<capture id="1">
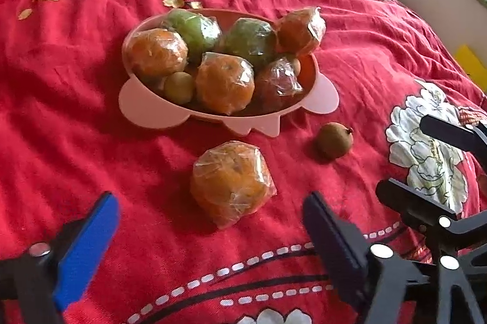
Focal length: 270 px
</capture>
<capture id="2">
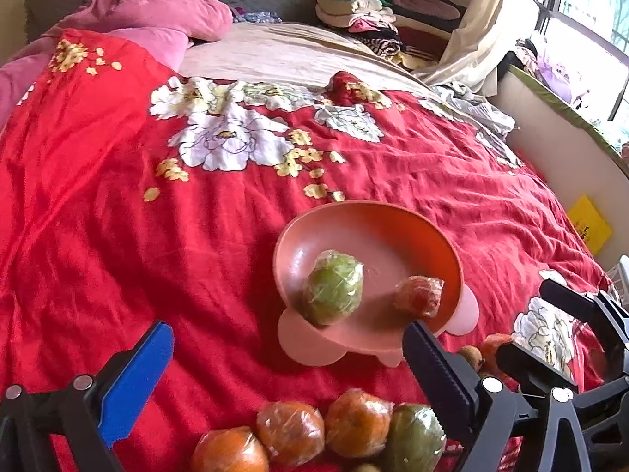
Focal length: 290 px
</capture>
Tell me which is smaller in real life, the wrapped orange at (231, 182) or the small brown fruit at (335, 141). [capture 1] small brown fruit
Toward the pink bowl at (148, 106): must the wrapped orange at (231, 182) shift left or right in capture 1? left
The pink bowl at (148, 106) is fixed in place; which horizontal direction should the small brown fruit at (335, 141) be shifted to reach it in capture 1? left
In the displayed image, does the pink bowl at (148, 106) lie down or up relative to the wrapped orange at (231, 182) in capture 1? up
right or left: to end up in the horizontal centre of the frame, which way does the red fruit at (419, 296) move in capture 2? left
